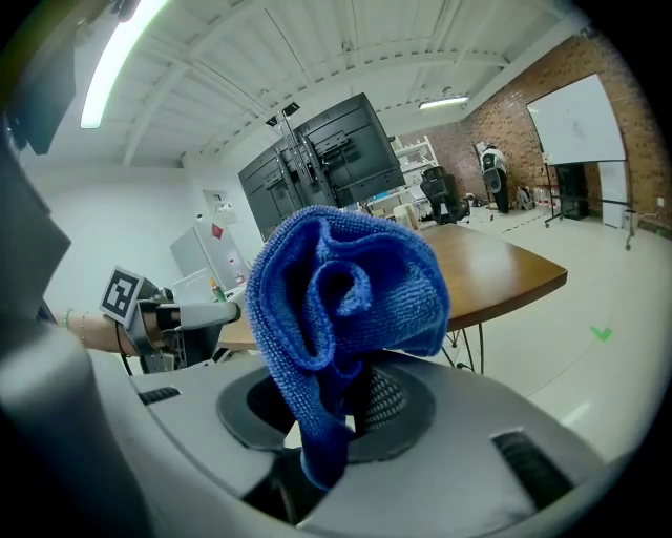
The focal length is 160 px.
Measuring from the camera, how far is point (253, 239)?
2.63 m

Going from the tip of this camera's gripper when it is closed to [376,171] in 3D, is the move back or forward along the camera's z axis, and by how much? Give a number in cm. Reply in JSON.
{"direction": "forward", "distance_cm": 75.8}

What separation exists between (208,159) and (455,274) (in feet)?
11.13

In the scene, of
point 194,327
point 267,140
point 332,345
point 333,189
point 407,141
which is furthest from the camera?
point 407,141

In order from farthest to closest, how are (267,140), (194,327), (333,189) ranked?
1. (267,140)
2. (333,189)
3. (194,327)

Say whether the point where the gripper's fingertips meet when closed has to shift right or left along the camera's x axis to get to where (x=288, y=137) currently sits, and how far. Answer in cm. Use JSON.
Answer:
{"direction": "left", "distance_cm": 28.3}

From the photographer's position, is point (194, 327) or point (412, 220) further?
point (412, 220)

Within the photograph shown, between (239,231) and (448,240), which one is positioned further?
(239,231)

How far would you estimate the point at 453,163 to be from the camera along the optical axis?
2930 millimetres

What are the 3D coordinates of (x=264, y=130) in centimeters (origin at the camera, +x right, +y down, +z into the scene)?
(-111.9, -223.8, 199.0)

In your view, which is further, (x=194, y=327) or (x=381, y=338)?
(x=194, y=327)

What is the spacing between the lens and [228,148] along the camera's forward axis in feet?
6.58

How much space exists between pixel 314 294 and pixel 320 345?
0.073ft

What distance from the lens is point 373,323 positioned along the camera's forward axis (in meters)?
0.07

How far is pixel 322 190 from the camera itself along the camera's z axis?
97.0 cm

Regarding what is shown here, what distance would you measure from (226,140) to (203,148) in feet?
1.31

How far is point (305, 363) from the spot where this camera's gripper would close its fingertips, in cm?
5.0

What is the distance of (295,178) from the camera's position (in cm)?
97.9

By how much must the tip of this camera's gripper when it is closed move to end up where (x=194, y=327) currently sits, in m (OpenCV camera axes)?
(-0.165, 0.021, 0.047)

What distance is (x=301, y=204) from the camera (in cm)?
98.2

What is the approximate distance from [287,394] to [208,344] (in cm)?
21.3

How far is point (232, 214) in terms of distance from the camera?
7.580ft

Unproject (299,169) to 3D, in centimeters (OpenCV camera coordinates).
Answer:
(-21.2, -63.4, 91.9)

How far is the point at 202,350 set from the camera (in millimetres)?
176

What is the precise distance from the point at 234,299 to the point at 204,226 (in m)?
1.06

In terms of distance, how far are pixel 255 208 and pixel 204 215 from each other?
4.286 feet

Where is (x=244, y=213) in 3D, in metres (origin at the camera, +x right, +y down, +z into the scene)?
(-1.576, -0.961, 2.535)
